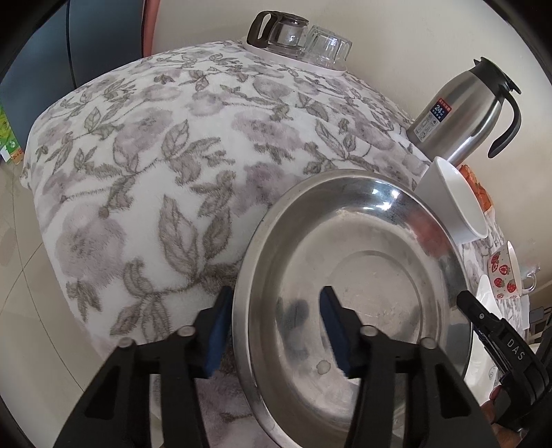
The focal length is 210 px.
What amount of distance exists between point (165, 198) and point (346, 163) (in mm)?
184

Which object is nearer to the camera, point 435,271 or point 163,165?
point 163,165

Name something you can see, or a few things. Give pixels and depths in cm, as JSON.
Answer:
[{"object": "round stainless-steel basin", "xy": [352, 296], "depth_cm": 14.8}, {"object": "flowered grey-white tablecloth", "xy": [155, 155], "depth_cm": 15.5}]

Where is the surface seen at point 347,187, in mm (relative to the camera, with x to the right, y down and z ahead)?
(57, -39, 158)

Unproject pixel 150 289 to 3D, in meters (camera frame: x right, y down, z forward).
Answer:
(-0.078, 0.033, 0.113)

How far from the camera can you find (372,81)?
426 mm

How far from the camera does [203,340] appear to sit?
7.2cm

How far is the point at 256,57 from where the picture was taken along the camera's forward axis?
12.41 inches

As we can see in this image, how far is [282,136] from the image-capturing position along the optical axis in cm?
20.4

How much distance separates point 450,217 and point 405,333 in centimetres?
12.5

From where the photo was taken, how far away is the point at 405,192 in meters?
0.170

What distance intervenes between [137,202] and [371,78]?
0.629m

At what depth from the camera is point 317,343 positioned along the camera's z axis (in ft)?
0.415

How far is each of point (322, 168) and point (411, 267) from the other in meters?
0.134

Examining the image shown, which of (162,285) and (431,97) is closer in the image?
(162,285)

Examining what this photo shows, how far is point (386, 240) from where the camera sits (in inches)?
7.13

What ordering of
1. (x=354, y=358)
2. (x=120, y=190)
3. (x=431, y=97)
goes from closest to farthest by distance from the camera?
(x=354, y=358)
(x=120, y=190)
(x=431, y=97)

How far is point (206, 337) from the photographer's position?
74 millimetres
